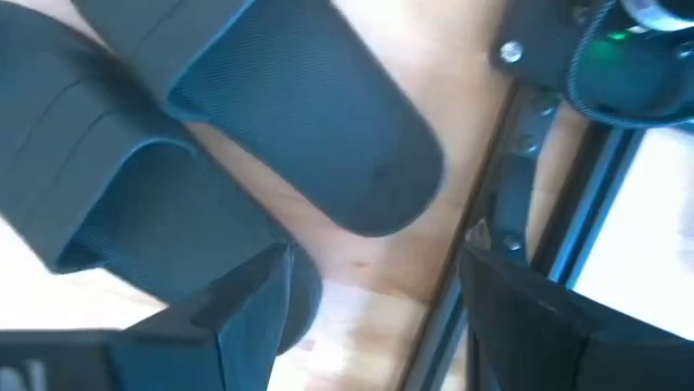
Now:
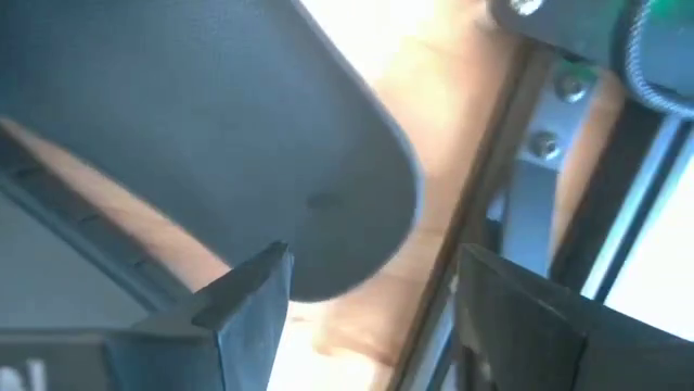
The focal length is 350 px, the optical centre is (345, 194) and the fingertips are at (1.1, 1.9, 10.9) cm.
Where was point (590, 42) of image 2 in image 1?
[552, 79]
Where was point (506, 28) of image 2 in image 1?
[499, 71]
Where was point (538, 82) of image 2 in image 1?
[521, 102]
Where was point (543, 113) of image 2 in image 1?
[524, 122]
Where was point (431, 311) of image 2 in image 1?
[451, 265]
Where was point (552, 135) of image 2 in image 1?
[531, 136]
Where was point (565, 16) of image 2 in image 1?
[537, 62]
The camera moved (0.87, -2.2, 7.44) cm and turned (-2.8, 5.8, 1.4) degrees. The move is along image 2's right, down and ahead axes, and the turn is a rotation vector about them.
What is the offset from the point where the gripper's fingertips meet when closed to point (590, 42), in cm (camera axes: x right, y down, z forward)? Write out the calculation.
Match in image 1: (552, 79)
Lens distortion: small
Corrected for the turn = (552, 79) rotated by (2.8, -5.8, -1.4) degrees = (507, 62)
Shift in x = 507 - 590 = -83 px
Pixels from centre = 507 - 345 = 162 px
Depth = (focal length × move right - pixels from centre × move ahead) / shift = (350 × 0.87 - 162 × 7.44) / (-83) = (304.5 - 1205.28) / (-83) = -900.78 / (-83) = 10.9 cm
Right of the camera ≈ 7.8 cm
Down from the camera ≈ -4.8 cm
Offset = (right, down, depth) - fingertips = (7.8, -4.8, 10.9) - (1.1, 1.9, 10.9) = (6.7, -6.7, 0.0) cm
Between the fingers? no
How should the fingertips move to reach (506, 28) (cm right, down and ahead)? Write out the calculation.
Match in image 1: (499, 71)
Lens distortion: small
Corrected for the turn = (499, 71) rotated by (2.8, -5.8, -1.4) degrees = (458, 53)
Shift in x = 458 - 506 = -48 px
Pixels from centre = 458 - 345 = 113 px
Depth = (focal length × move right - pixels from centre × move ahead) / shift = (350 × 0.87 - 113 × 7.44) / (-48) = (304.5 - 840.72) / (-48) = -536.22 / (-48) = 11.2 cm
Right of the camera = (x - centre x) × depth / focal length = (506 - 345) × 11.2 / 350 = 5.2 cm
Down from the camera = (y - centre y) × depth / focal length = (28 - 194) × 11.2 / 350 = -5.3 cm
Offset = (right, down, depth) - fingertips = (5.2, -5.3, 11.2) - (1.1, 1.9, 10.9) = (4.1, -7.2, 0.3) cm
Between the fingers? no
